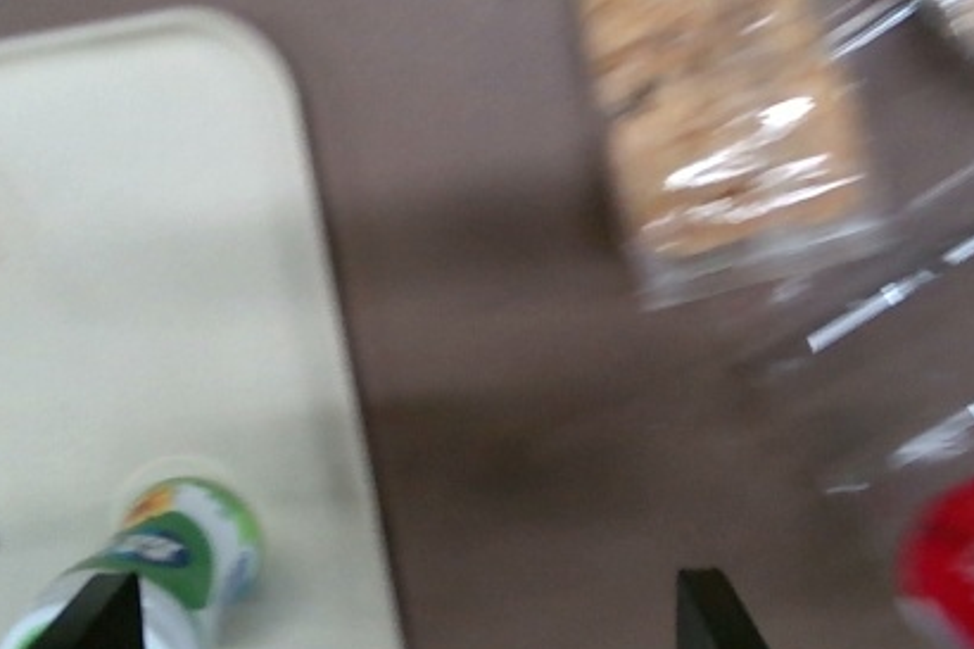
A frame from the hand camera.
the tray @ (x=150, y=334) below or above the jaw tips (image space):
above
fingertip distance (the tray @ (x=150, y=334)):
19.7 centimetres
